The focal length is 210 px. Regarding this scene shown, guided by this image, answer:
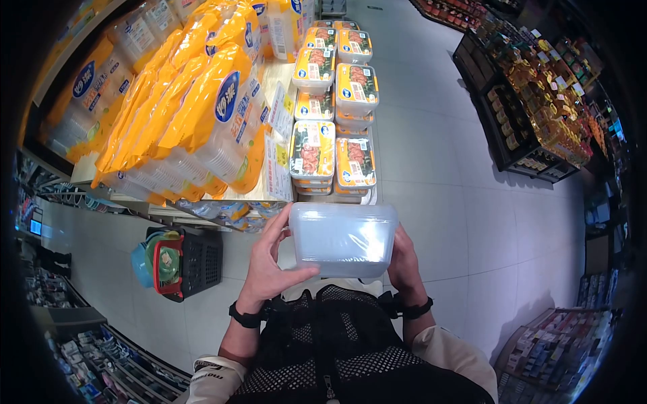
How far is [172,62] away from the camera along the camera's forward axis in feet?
1.015

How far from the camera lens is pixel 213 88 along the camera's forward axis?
0.921 feet

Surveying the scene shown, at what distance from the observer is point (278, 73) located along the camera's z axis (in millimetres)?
609

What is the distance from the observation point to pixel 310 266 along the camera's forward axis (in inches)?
11.98

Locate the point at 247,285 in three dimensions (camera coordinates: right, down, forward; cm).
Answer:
(-12.5, 13.1, 28.6)

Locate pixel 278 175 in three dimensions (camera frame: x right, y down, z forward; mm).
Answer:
(-112, -58, 453)

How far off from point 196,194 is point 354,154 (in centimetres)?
46.3

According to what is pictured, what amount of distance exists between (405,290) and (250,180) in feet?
1.363

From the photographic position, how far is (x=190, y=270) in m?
0.845

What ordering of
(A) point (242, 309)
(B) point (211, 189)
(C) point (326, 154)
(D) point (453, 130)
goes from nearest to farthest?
(A) point (242, 309) < (B) point (211, 189) < (C) point (326, 154) < (D) point (453, 130)

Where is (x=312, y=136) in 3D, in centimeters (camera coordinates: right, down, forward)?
(-4.1, -17.4, 54.0)

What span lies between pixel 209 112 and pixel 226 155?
0.338ft

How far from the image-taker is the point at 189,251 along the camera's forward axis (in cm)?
86.3

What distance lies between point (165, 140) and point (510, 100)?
2718 mm

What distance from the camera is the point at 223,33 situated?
33.5cm

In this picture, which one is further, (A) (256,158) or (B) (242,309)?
(A) (256,158)

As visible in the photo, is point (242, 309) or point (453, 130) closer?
point (242, 309)

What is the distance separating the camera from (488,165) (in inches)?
64.74

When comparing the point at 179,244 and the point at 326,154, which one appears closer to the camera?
the point at 326,154

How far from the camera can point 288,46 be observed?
553mm

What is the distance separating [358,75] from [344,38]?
8.61 inches

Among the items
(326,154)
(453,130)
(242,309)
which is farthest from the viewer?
(453,130)

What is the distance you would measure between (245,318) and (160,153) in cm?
32.4
